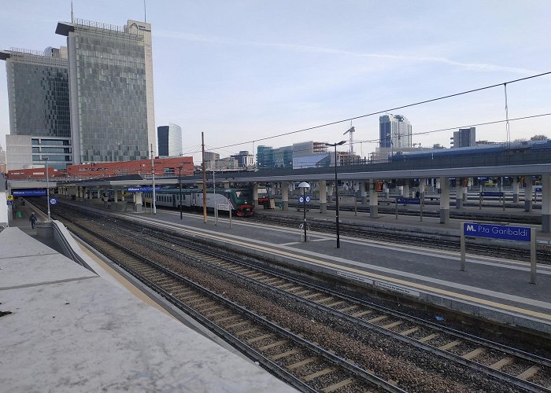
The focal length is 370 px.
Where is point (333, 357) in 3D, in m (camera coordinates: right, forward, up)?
(1.29, 8.20, -3.58)

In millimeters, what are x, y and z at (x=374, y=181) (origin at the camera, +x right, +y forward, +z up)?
(9080, 33875, 1339)

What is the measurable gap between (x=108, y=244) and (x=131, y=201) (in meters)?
52.4

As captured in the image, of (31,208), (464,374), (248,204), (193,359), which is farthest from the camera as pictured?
(31,208)

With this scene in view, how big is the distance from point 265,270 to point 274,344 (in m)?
7.53

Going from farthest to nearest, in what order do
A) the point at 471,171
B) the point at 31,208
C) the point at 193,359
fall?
the point at 31,208 → the point at 471,171 → the point at 193,359

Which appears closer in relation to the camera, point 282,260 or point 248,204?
point 282,260

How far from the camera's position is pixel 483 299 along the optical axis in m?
10.9

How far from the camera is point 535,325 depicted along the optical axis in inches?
356

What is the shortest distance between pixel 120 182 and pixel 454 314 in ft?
134

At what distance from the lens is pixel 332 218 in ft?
112

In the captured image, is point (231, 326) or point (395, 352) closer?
point (395, 352)

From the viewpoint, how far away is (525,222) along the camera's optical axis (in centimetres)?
2994

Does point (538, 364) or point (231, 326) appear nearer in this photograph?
point (538, 364)

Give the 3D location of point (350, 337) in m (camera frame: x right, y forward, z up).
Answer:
(1.93, 9.48, -3.64)

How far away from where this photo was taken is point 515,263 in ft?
52.4

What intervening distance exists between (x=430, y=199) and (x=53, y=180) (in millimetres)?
74288

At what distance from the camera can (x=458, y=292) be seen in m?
11.6

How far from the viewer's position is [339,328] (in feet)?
33.1

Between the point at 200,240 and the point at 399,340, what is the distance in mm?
17790

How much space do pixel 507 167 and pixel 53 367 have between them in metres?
25.6

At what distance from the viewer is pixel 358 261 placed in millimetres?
16562

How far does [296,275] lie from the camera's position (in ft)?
53.9
